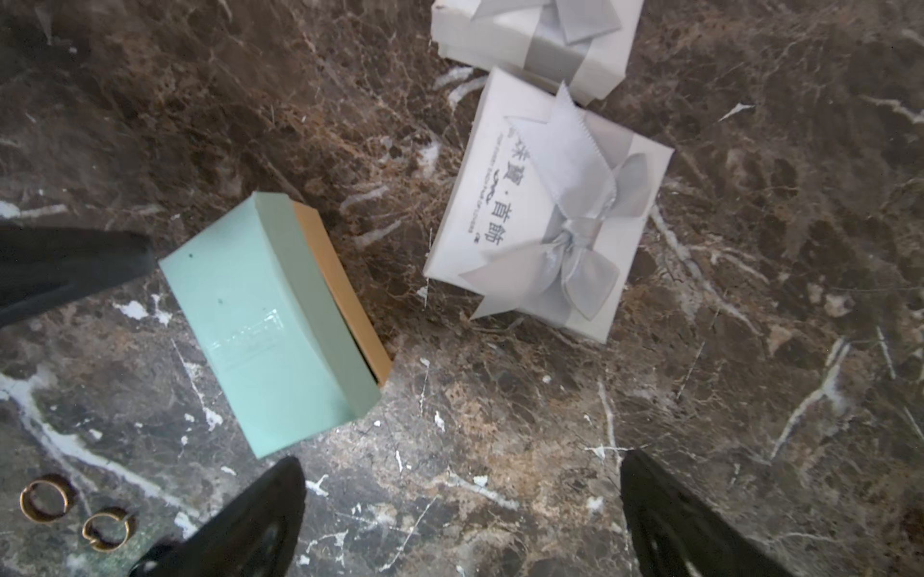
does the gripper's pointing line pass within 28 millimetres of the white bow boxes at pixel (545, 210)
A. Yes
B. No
B. No
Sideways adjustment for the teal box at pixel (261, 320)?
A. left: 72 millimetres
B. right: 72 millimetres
A. left: 72 millimetres
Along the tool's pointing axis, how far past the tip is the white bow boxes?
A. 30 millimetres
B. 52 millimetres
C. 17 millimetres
B. 52 millimetres
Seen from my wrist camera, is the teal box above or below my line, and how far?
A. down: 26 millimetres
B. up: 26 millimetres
B. up: 26 millimetres
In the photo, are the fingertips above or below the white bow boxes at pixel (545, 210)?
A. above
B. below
B. below
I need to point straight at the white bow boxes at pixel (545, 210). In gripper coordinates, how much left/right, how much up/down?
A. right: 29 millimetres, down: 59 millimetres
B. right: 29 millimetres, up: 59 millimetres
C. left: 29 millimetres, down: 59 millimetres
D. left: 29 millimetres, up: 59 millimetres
B. right: 29 millimetres, up: 59 millimetres
